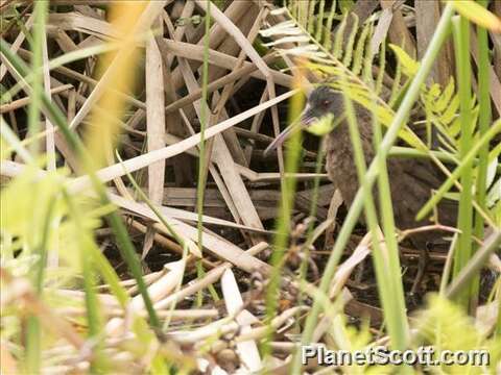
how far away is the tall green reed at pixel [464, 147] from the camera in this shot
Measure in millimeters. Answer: 1625 millimeters
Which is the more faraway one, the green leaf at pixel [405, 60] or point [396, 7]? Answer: point [396, 7]
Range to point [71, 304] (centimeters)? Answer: 155 centimeters
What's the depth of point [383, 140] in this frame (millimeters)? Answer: 1524 millimeters
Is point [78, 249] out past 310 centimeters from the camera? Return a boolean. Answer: false
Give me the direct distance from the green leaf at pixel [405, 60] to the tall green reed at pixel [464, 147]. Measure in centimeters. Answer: 11 centimeters
